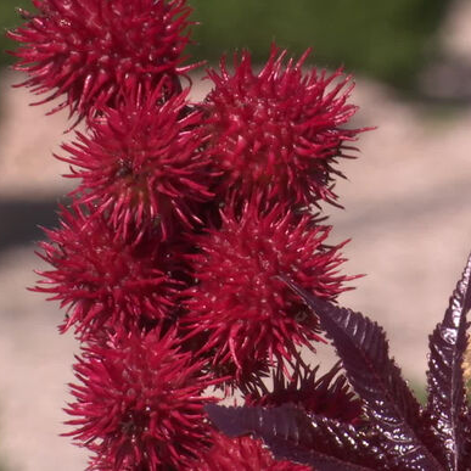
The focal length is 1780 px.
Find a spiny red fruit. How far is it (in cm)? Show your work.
Position in the image: (256, 285)
Opposite edges: (213, 364), (301, 214)
Size in the image = √((301 - 213)² + (364 - 214)²) = 174 px
True size ≈ 3.3 cm
Depth = focal length × true size / size in the image = 1780 × 3.3 / 174 = 33.8 cm
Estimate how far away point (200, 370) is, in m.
0.348
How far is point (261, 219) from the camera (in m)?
0.336
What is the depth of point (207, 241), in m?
0.337
